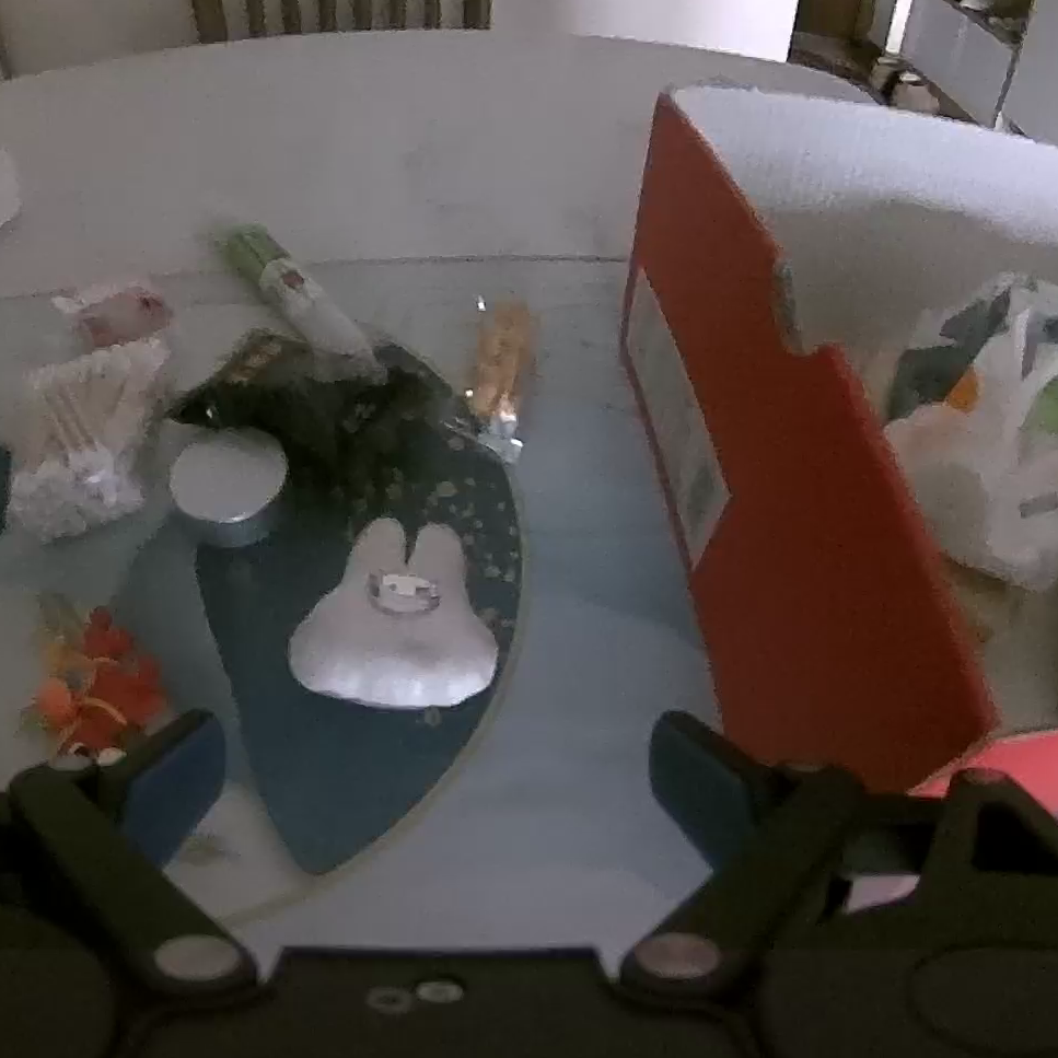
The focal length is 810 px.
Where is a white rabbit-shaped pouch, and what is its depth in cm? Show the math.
Position in the image: (394, 628)
Endpoints: (316, 604), (487, 626)
Apparent size = sqrt((487 - 316)^2 + (626 - 604)^2) = 172 px
Physical size: about 4.6 cm
Depth = focal length * physical size / apparent size = 810 * 4.6 / 172 = 21.7 cm
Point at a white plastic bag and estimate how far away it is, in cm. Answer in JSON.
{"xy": [996, 432], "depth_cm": 18.1}
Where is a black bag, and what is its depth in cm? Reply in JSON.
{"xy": [317, 409], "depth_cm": 24.9}
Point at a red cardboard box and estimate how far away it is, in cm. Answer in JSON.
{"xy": [800, 486], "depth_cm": 16.4}
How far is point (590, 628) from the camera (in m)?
0.24
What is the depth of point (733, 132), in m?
0.23
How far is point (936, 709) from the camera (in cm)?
11.3
